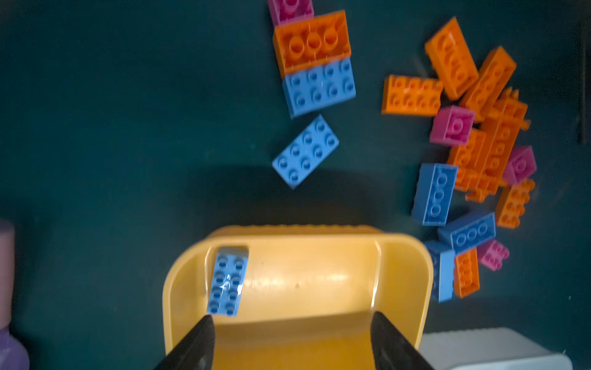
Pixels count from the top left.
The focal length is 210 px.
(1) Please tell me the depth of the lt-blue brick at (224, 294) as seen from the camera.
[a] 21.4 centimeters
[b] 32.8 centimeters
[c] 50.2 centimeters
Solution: a
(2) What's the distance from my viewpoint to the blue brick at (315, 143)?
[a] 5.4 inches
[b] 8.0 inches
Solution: b
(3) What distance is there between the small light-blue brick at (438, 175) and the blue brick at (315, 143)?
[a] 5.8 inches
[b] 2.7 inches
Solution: a
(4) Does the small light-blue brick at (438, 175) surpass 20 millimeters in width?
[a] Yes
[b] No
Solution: a
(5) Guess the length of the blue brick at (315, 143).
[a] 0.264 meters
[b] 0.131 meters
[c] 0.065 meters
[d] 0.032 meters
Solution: c
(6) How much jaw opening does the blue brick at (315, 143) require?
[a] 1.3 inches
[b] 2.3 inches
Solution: a
